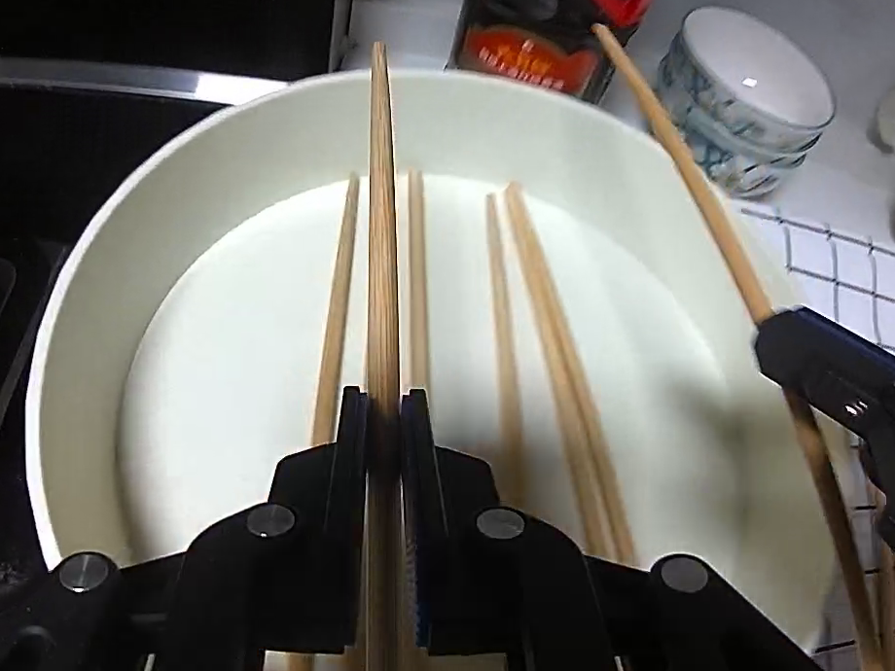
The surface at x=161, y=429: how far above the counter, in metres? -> It's 0.000 meters up.
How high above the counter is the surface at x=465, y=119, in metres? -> Its height is 0.036 meters.
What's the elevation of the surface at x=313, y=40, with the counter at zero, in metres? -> It's 0.019 meters up.
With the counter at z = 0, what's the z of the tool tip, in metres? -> I'd estimate 0.082 meters.
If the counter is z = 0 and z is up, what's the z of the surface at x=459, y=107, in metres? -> Its height is 0.042 meters.
